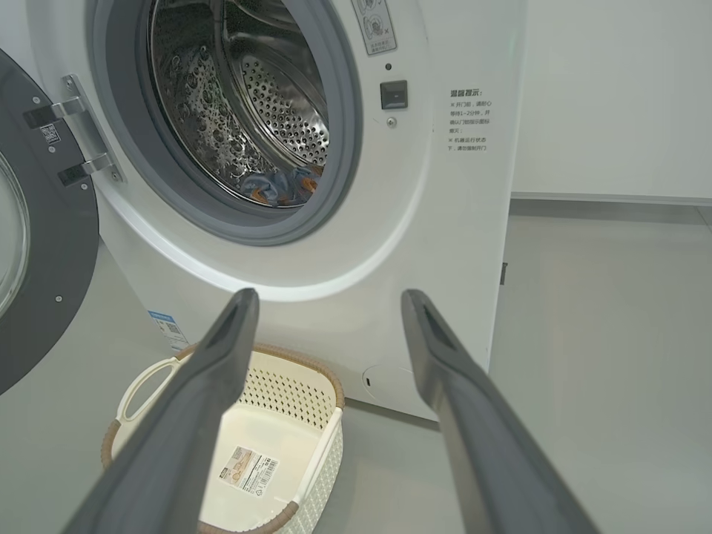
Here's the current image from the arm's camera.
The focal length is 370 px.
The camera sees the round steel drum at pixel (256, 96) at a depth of 667 mm.
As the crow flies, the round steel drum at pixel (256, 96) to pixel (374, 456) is 621 mm.
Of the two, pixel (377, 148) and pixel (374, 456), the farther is pixel (374, 456).
